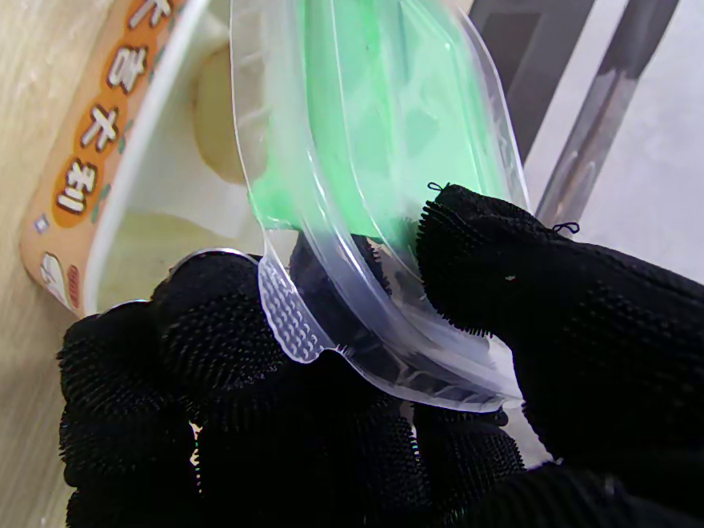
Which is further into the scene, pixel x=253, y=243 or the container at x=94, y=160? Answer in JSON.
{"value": "pixel x=253, y=243"}
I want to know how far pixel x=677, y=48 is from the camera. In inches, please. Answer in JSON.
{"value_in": 13.4}
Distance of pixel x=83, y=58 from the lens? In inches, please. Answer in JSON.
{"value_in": 6.4}
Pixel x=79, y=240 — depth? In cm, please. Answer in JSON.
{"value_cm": 14.1}
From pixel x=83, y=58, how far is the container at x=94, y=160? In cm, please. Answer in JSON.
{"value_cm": 4.5}
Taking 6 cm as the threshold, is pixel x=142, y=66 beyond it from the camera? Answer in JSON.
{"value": true}
